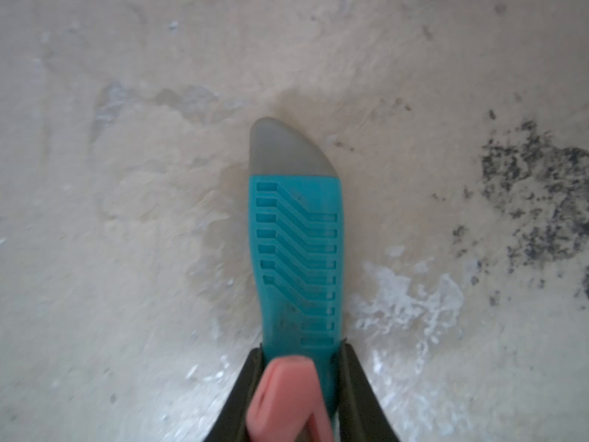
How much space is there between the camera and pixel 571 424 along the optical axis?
0.108m

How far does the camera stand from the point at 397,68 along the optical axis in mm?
105

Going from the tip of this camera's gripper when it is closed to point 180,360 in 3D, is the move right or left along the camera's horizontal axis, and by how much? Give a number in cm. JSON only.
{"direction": "left", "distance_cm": 5.3}

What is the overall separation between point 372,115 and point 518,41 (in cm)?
6.6

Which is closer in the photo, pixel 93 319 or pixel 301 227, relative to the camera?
pixel 301 227

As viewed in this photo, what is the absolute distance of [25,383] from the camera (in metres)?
0.115

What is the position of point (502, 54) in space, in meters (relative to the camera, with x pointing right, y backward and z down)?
(0.087, -0.103, -0.065)

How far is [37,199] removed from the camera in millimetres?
112

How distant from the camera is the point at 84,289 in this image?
113mm

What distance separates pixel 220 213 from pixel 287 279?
0.148ft

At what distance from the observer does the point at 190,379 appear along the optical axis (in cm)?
11.3

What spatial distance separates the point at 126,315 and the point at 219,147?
0.082 meters

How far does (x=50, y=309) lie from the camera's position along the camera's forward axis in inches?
4.48

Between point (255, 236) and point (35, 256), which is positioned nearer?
point (255, 236)

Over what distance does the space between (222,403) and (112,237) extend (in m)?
0.086

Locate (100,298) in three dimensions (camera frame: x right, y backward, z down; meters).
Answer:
(-0.088, -0.113, 0.033)

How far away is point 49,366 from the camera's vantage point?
0.115 metres

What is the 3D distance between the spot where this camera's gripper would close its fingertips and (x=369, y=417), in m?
0.036

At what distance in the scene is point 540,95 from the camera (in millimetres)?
103

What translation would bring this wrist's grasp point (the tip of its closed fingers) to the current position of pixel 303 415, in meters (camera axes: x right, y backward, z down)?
(0.002, 0.027, 0.000)

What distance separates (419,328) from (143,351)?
0.124 meters

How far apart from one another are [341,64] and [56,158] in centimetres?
13.2

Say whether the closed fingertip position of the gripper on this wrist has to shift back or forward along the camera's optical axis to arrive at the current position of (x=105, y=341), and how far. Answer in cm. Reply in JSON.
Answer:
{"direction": "forward", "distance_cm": 1.8}

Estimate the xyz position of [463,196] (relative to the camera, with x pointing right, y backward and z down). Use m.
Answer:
(0.072, -0.106, -0.010)

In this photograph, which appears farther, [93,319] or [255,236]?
[93,319]
